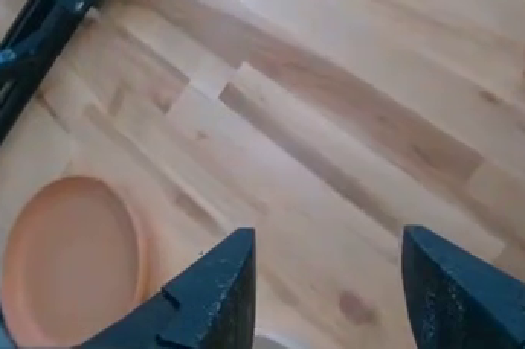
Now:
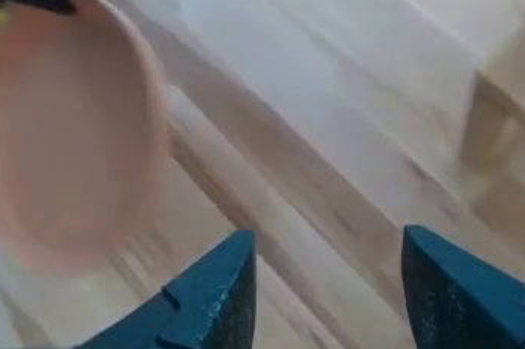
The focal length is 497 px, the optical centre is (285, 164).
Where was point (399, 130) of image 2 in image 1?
[464, 62]
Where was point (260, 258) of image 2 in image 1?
[348, 202]
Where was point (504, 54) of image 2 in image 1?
out of view
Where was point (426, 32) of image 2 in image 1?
out of view
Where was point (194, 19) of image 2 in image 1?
[255, 0]
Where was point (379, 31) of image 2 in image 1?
out of view
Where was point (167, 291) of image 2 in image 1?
on the gripper
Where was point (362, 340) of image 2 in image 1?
hidden
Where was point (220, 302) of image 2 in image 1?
on the gripper
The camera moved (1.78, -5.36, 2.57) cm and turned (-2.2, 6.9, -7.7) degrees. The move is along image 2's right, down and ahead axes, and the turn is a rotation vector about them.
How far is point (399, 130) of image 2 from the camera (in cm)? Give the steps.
Match in image 1: (464, 62)
Lens distortion: small
Without the rotation = (464, 62) rotated by (2.2, -6.9, 7.7) degrees = (413, 66)
Disparity in y = 66 − 130 = -64 px
Pixels from centre = 66 − 164 = -98 px
Depth = (focal length × move down − pixels from centre × move ahead) / disparity = (497 × (-5.36) − (-98) × 2.57) / (-64) = (-2663.92 − (-251.86)) / (-64) = -2412.06 / (-64) = 37.7 cm
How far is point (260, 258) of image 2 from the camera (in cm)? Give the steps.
Match in image 1: (348, 202)
Lens distortion: small
Without the rotation = (348, 202) rotated by (2.2, -6.9, 7.7) degrees = (284, 187)
Disparity in y = 187 − 258 = -71 px
Pixels from centre = 187 − 164 = 23 px
Depth = (focal length × move down − pixels from centre × move ahead) / disparity = (497 × (-5.36) − 23 × 2.57) / (-71) = (-2663.92 − 59.11) / (-71) = -2723.03 / (-71) = 38.4 cm
